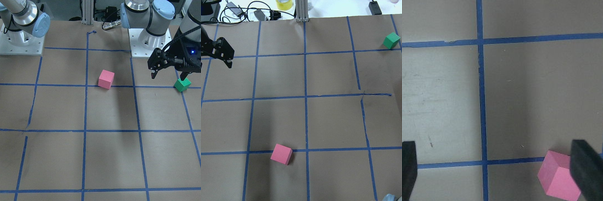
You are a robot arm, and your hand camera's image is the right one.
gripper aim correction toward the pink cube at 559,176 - 13 cm right; 18 cm down.
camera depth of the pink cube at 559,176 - 45 cm.
